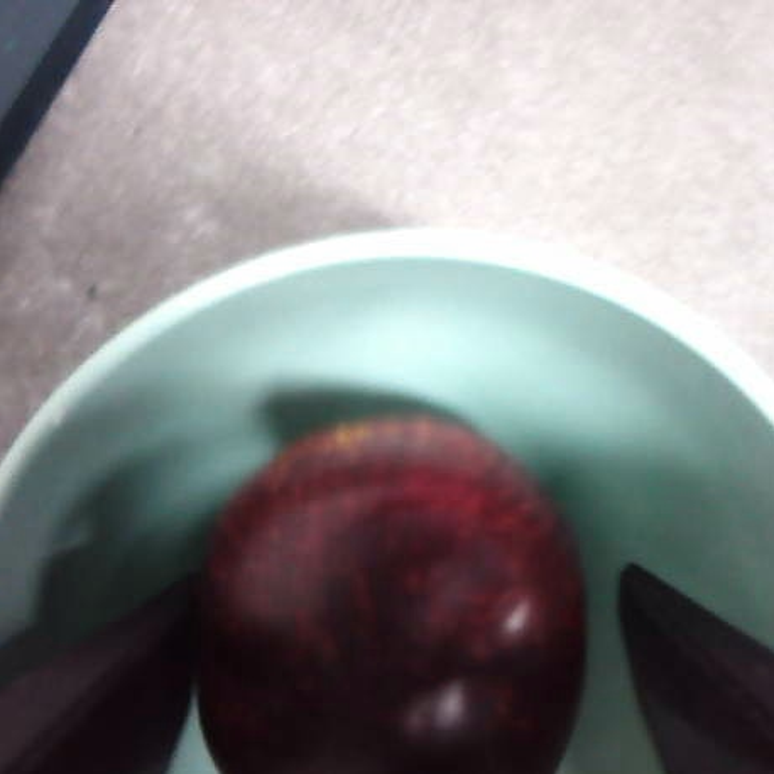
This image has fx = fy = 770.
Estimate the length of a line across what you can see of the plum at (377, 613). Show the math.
Physical size ~ 5.2 cm
Edges: (201, 613), (583, 613)
Size in pixels = 583 - 201 = 382 px
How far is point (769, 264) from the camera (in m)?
0.16
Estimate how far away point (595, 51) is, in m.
0.17
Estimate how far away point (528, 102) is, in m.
0.16
